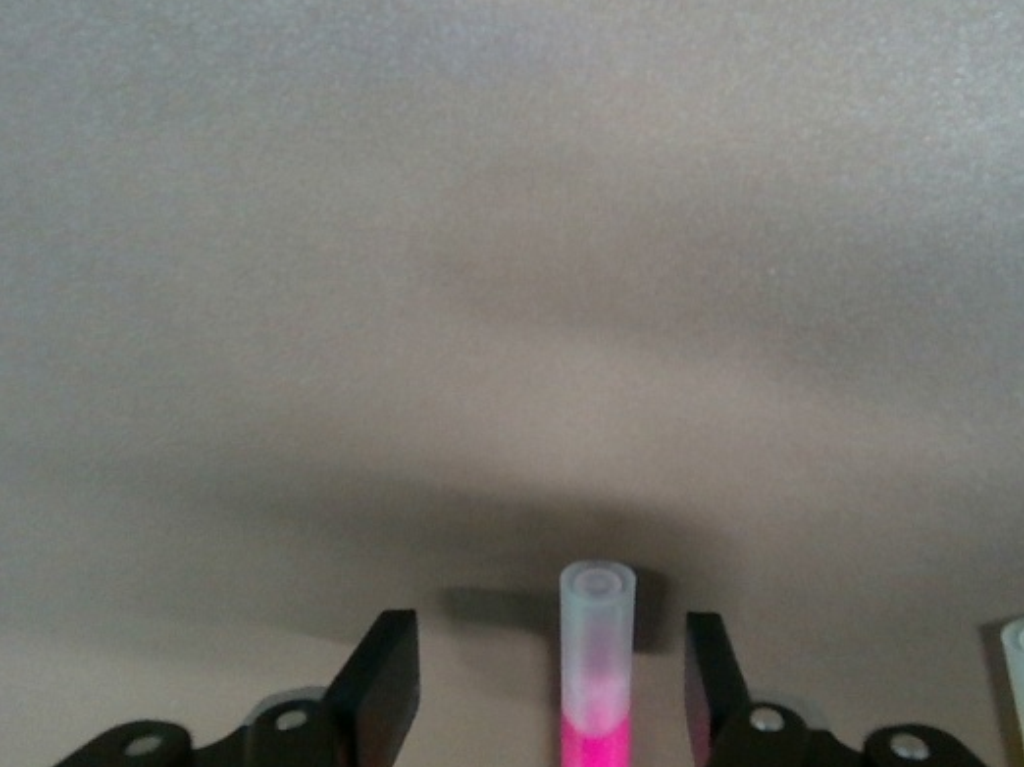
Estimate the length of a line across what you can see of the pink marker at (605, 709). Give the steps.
Actual span: about 1.5 cm
Endpoints: (562, 709), (630, 709)
Span in pixels = 630 - 562 = 68 px
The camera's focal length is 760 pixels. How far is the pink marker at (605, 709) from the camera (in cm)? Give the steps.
Depth = focal length * actual span / span in pixels = 760 * 1.5 / 68 = 16.8 cm
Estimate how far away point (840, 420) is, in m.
0.145
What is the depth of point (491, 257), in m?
0.136
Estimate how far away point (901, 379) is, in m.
0.142
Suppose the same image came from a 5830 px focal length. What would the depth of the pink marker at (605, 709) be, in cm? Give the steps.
Depth = focal length * actual span / span in pixels = 5830 * 1.5 / 68 = 128.6 cm
